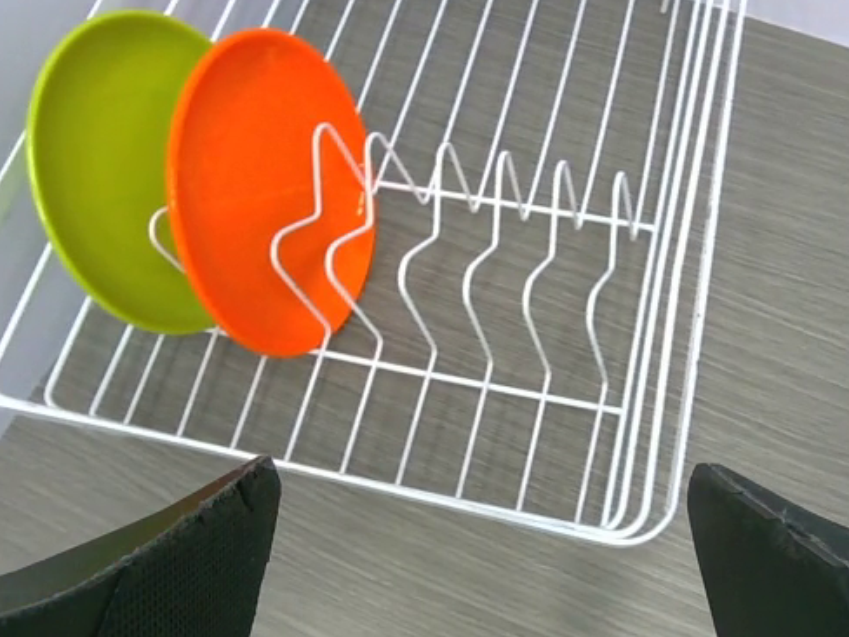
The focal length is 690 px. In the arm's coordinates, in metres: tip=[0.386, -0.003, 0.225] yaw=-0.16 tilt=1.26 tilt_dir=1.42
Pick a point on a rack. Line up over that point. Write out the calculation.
Rack: pixel (507, 380)
Going straight down, the gripper lands at: (505, 589)
Gap right in the picture ≈ 0.001 m
Gap up in the picture ≈ 0.111 m
Picture right, in the arm's axes = (cos(yaw), sin(yaw)) = (cos(-0.16), sin(-0.16)) = (0.987, -0.159)
Picture up, in the arm's axes = (-sin(yaw), cos(yaw)) = (0.159, 0.987)
Move = gap right × picture right + gap up × picture up = 0.001 × (0.987, -0.159) + 0.111 × (0.159, 0.987) = (0.019, 0.109) m
Target = tip + move = (0.386, -0.003) + (0.019, 0.109) = (0.405, 0.106) m
Length of the move = √(0.019² + 0.109²) = 0.111 m
Lined up to begin with (within 0.02 m)? 0.111 ≥ 0.02, so no
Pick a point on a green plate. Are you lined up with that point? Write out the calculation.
Green plate: pixel (108, 87)
Going straight down, the gripper lands at: (505, 589)
Gap right in the picture ≈ -0.172 m
Gap up in the picture ≈ 0.201 m
Picture right, in the arm's axes = (cos(yaw), sin(yaw)) = (cos(-0.16), sin(-0.16)) = (0.987, -0.159)
Picture up, in the arm's axes = (-sin(yaw), cos(yaw)) = (0.159, 0.987)
Move = gap right × picture right + gap up × picture up = -0.172 × (0.987, -0.159) + 0.201 × (0.159, 0.987) = (-0.138, 0.226) m
Target = tip + move = (0.386, -0.003) + (-0.138, 0.226) = (0.248, 0.223) m
Length of the move = √((-0.138)² + 0.226²) = 0.265 m
Lined up (within 0.02 m)? 0.265 ≥ 0.02, so no
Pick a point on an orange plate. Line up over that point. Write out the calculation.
Orange plate: pixel (254, 98)
Going straight down, the gripper lands at: (505, 589)
Gap right in the picture ≈ -0.111 m
Gap up in the picture ≈ 0.202 m
Picture right, in the arm's axes = (cos(yaw), sin(yaw)) = (cos(-0.16), sin(-0.16)) = (0.987, -0.159)
Picture up, in the arm's axes = (-sin(yaw), cos(yaw)) = (0.159, 0.987)
Move = gap right × picture right + gap up × picture up = -0.111 × (0.987, -0.159) + 0.202 × (0.159, 0.987) = (-0.077, 0.217) m
Target = tip + move = (0.386, -0.003) + (-0.077, 0.217) = (0.309, 0.214) m
Length of the move = √((-0.077)² + 0.217²) = 0.230 m
Lined up to begin with (within 0.02 m)? 0.230 ≥ 0.02, so no
